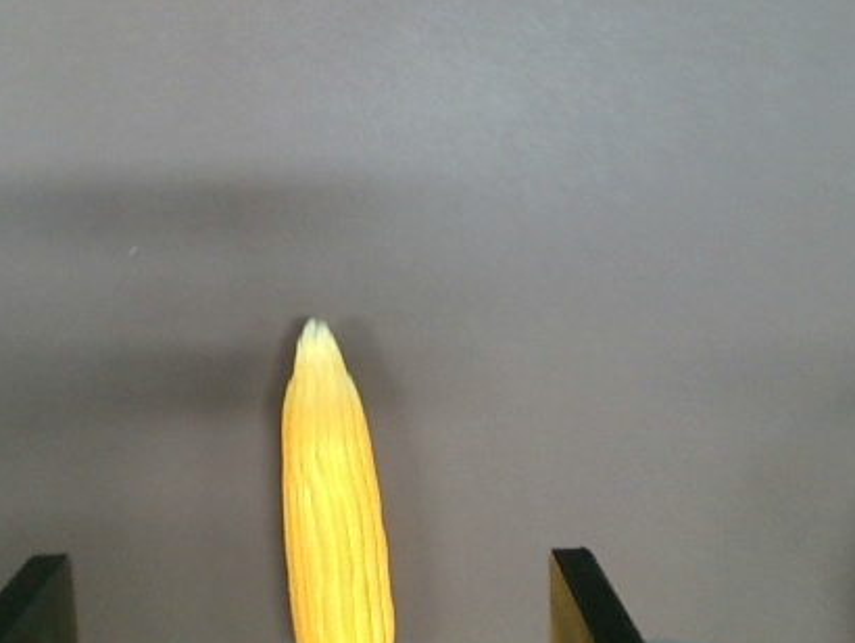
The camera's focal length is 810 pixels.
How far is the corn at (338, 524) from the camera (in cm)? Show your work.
Actual span ≈ 4.7 cm
Endpoints: (284, 530), (382, 520)
Span in the image = √((382 − 284)² + (530 − 520)²) = 99 px
Depth = focal length × actual span / span in the image = 810 × 4.7 / 99 = 38.5 cm
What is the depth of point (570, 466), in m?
0.42
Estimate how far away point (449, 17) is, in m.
0.38
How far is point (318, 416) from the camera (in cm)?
37.9
